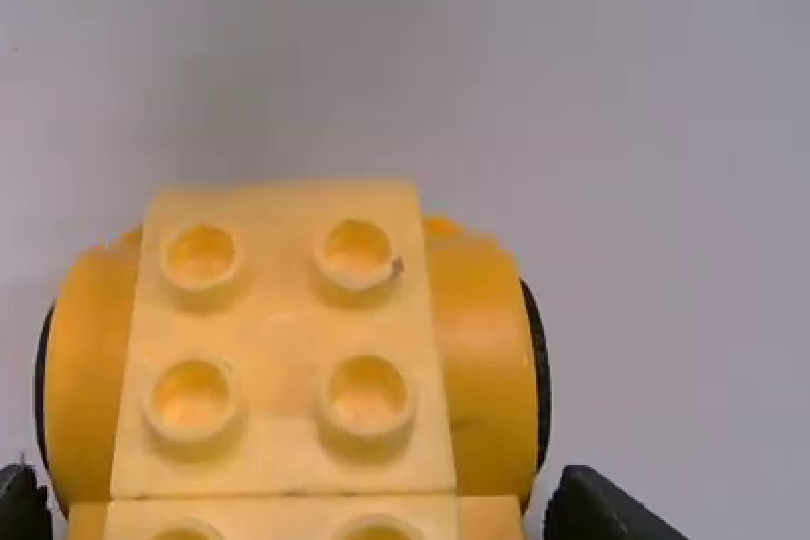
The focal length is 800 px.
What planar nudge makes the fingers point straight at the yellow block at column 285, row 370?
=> 0.1 centimeters left and 2.5 centimeters up
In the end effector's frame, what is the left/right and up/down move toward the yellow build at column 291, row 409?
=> 0.0 centimeters left and 2.3 centimeters up
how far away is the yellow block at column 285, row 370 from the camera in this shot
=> Approx. 7.9 centimeters
